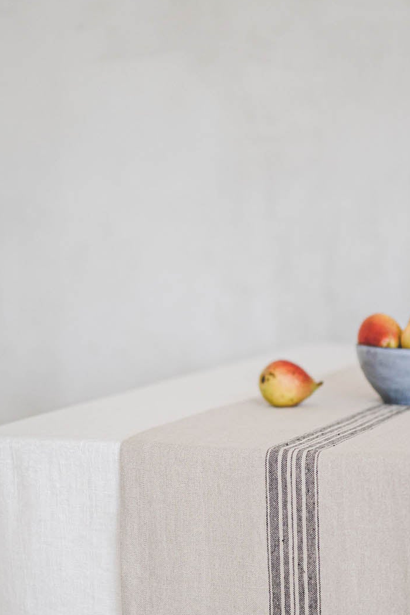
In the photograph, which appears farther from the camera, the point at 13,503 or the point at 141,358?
the point at 141,358

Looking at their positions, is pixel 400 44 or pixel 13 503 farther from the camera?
pixel 400 44

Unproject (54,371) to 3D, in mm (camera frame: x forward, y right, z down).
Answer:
(2945, -397, 168)

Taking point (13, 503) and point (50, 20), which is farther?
point (50, 20)

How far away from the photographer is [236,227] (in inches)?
115

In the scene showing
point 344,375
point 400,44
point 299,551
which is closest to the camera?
point 299,551

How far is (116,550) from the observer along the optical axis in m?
1.48

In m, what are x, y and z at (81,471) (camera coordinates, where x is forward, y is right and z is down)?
(1.49, -0.17, 0.22)

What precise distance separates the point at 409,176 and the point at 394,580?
5.68 feet

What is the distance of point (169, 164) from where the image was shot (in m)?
2.92

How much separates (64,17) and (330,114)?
2.37ft

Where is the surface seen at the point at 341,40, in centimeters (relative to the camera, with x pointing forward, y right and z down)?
(289, 35, -68)

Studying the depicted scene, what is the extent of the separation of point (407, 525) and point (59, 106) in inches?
74.6

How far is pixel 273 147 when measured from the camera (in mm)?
2913

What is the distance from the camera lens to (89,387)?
2.95 metres

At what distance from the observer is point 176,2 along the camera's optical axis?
114 inches

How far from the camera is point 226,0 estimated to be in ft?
9.52

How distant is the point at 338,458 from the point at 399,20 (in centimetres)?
180

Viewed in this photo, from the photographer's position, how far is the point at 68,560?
1499 mm

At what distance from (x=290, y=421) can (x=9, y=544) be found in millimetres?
436

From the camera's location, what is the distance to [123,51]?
2.91m

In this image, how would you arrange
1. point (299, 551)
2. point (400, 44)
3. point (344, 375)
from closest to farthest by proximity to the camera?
point (299, 551)
point (344, 375)
point (400, 44)

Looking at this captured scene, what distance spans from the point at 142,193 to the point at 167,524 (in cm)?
161
